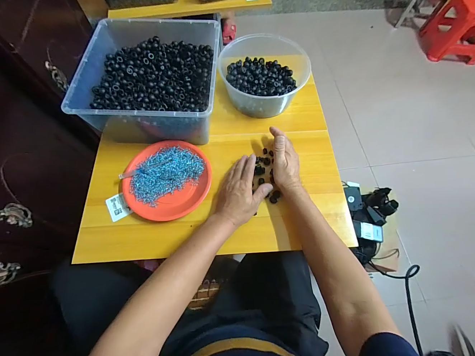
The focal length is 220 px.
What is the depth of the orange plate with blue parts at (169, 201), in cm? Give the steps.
Endpoints: (121, 181), (211, 181)
Actual span ~ 20.7 cm
Span in the image = 211 - 121 = 90 px
Distance = focal length * actual span / span in the image = 220 * 20.7 / 90 = 50.6 cm
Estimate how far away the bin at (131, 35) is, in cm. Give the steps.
Endpoints: (63, 98), (214, 97)
Actual span ~ 37.3 cm
Span in the image = sqrt((214 - 63)**2 + (98 - 97)**2) = 151 px
Distance = focal length * actual span / span in the image = 220 * 37.3 / 151 = 54.3 cm
